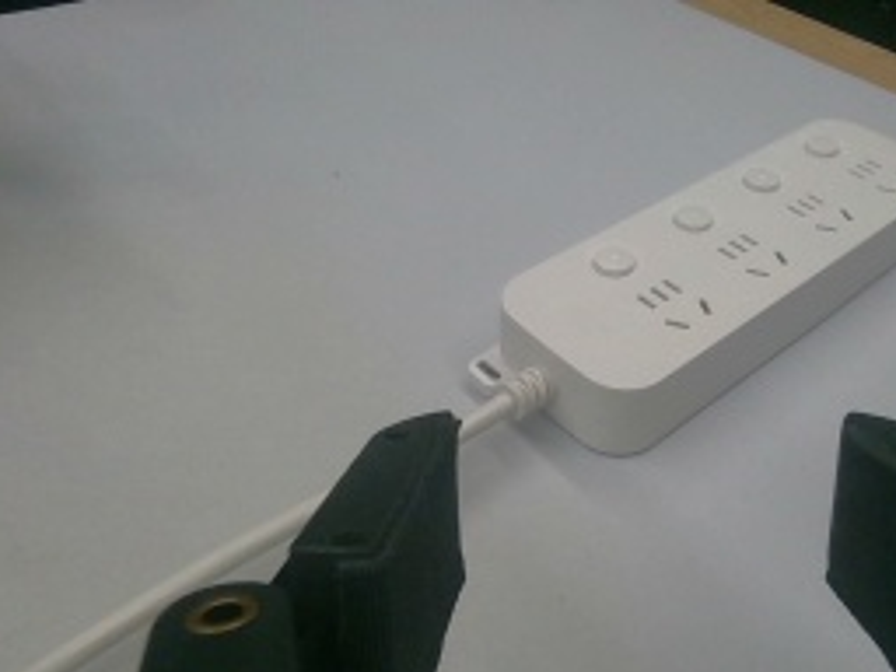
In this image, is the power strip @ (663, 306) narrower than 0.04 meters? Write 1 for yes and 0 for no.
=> 0
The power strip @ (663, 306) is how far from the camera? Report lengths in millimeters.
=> 252 millimeters.
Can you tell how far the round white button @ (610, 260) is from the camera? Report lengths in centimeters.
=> 26.5 centimeters.
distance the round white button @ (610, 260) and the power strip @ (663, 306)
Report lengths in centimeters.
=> 2.7 centimeters.
